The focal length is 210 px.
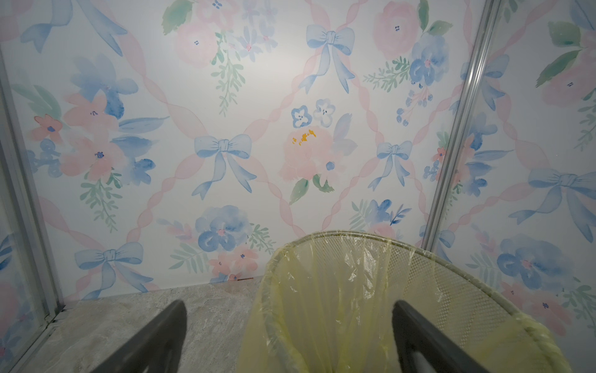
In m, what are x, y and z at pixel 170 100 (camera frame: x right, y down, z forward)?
(-0.285, -0.194, 0.480)

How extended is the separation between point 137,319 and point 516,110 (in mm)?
1116

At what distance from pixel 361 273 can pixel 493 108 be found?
70.7 centimetres

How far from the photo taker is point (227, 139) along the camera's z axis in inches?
21.36

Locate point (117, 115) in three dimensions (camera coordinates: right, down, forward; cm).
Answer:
(-38.6, -15.3, 45.5)

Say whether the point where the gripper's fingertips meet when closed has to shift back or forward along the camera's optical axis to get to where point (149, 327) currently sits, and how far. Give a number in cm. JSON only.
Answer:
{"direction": "back", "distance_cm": 2.0}

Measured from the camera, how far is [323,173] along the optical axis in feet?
2.158

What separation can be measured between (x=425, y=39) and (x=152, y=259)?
38.63 inches

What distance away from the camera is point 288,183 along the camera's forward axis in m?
0.629

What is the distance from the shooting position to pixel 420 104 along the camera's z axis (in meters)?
0.683

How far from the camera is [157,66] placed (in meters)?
0.456

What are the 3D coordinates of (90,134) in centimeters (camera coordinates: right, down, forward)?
(-43.8, -11.2, 44.8)

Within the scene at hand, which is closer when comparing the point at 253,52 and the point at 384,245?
the point at 384,245

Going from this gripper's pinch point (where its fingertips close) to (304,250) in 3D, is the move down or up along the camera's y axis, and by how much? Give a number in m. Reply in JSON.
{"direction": "down", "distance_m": 0.030}

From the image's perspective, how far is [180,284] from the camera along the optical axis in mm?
597

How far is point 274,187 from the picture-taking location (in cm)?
61.9

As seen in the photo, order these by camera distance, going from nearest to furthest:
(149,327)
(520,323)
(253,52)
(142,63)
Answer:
(149,327) → (520,323) → (142,63) → (253,52)

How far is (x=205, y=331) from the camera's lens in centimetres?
46.2

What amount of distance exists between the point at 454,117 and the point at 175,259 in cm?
99.3

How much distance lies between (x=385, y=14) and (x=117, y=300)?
3.267 ft

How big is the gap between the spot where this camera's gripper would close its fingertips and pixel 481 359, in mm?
255

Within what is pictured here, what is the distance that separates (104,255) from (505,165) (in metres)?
1.134

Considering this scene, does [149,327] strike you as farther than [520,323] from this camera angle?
No

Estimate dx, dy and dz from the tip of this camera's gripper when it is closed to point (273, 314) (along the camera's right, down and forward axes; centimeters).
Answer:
(-1.8, 5.2, 8.8)

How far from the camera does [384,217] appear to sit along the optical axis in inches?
30.65

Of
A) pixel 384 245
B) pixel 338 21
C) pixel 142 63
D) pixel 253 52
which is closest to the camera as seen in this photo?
pixel 384 245

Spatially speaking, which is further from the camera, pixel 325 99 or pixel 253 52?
pixel 325 99
